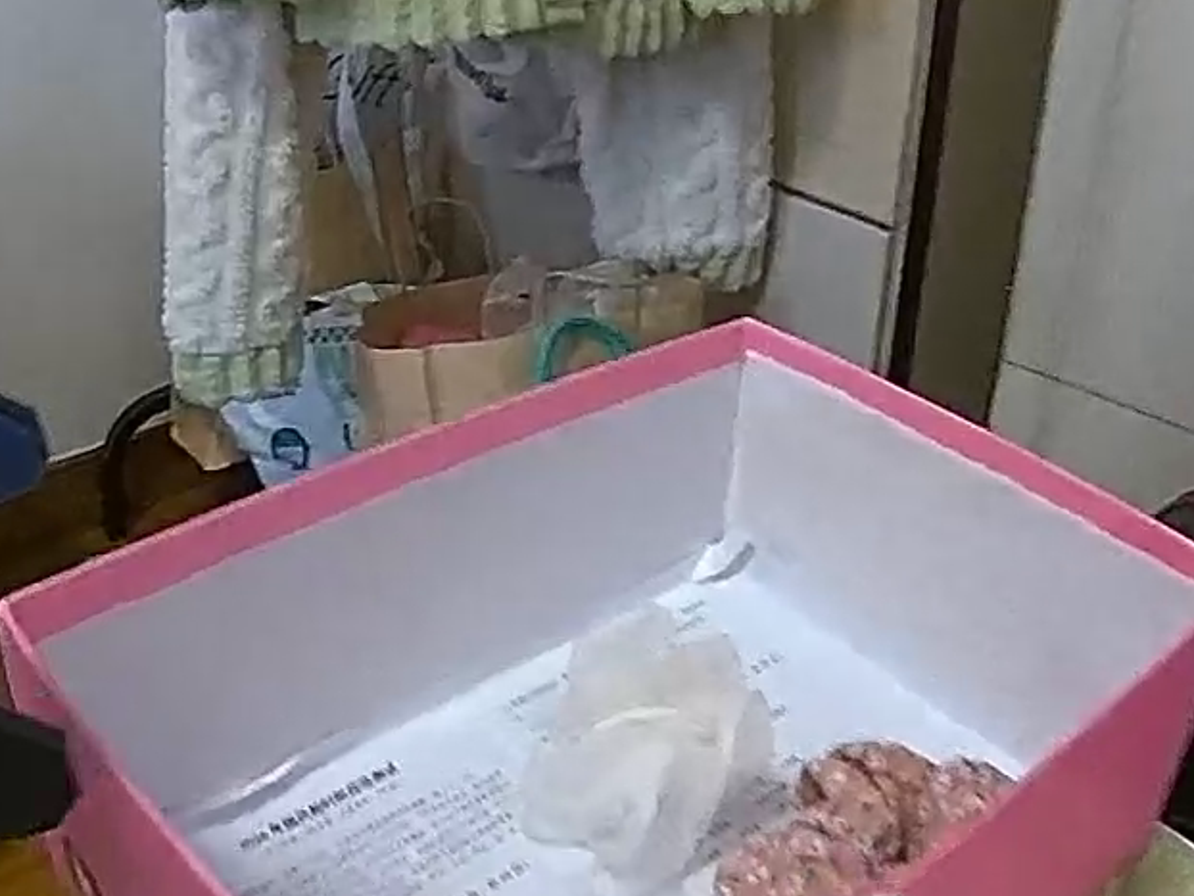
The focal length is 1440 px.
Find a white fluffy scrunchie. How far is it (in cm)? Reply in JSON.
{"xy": [647, 745], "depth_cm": 42.1}
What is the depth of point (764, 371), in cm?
49.8
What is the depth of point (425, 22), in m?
0.97
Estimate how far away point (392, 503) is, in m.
0.42
